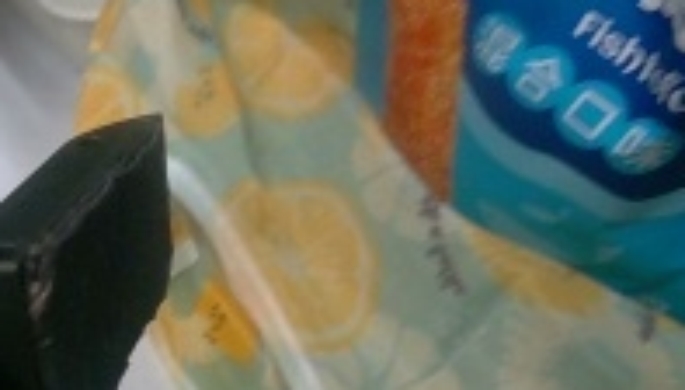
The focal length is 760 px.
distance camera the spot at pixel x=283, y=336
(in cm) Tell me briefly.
Close to 18.9 cm.
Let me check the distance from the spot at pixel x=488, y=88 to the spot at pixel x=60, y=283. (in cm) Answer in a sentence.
That's roughly 14.0 cm.
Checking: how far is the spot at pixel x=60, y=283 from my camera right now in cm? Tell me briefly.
Looks like 7.0 cm.
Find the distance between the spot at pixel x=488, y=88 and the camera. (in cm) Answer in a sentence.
It's roughly 19.0 cm from the lens.
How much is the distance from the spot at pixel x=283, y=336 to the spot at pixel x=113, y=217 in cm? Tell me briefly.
Approximately 11.4 cm.
